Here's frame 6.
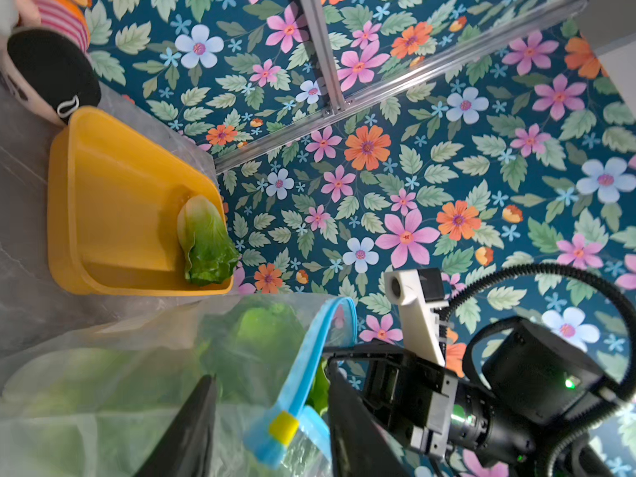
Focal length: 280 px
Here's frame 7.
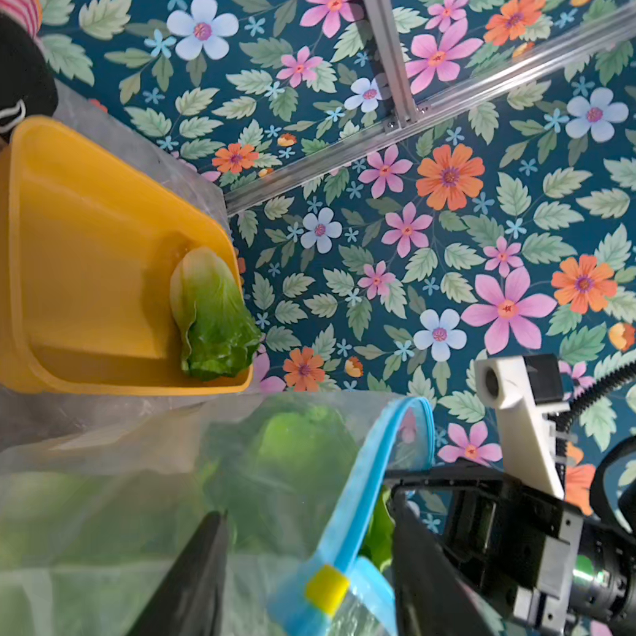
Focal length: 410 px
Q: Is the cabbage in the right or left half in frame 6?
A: Left
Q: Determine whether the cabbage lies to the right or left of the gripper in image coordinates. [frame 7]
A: Left
